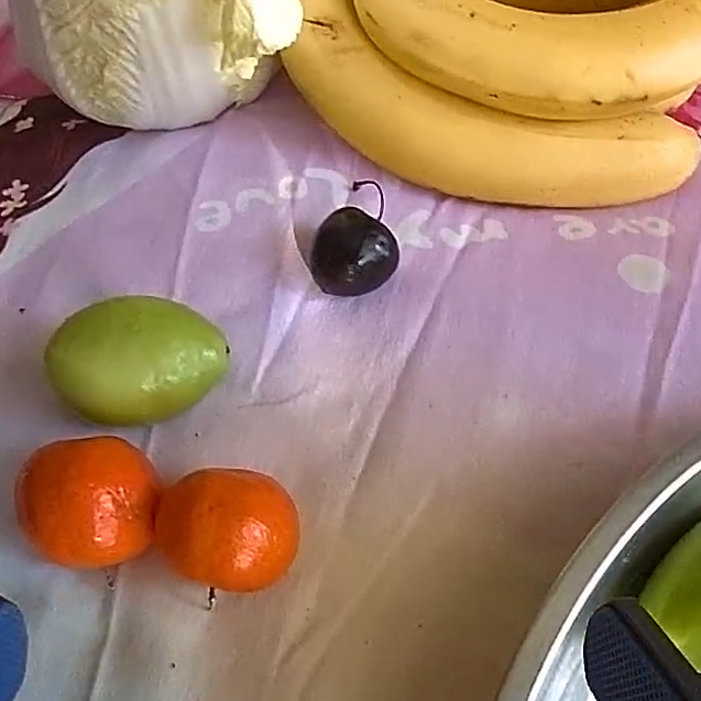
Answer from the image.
1. If a laser dot intended for the green fruit at (137, 361) fell on the dark cherry at (354, 254), would the dot be off to the right or left of where it should be?
[A] left
[B] right
B
2. From the camera's view, does putting your hand on the left side of the green fruit at (137, 361) and pushing move the green fruit at (137, 361) toward the dark cherry at (354, 254)?
[A] yes
[B] no
A
